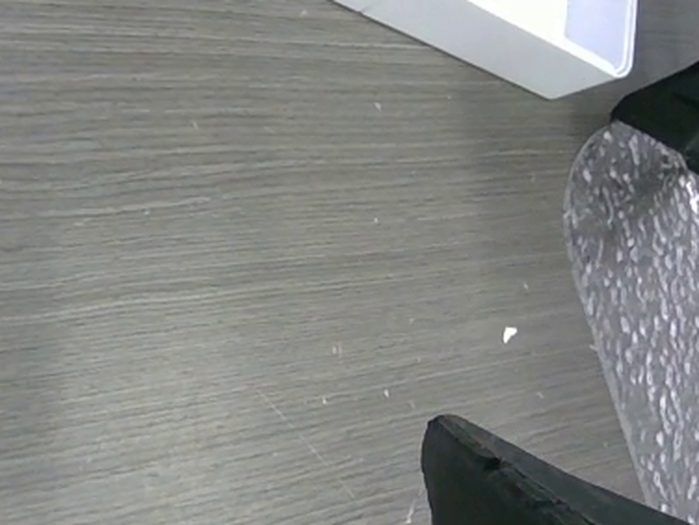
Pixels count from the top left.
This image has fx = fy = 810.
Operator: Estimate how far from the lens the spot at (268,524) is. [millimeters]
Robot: Looks like 328 mm.
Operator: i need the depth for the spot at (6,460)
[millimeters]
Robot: Approximately 264 mm.
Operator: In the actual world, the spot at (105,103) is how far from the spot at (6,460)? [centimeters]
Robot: Just about 13.9 cm.
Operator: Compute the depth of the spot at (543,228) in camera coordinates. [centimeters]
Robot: Roughly 44.4 cm from the viewpoint.
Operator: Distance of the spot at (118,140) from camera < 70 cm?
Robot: yes
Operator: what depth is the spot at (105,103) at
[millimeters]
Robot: Close to 302 mm.
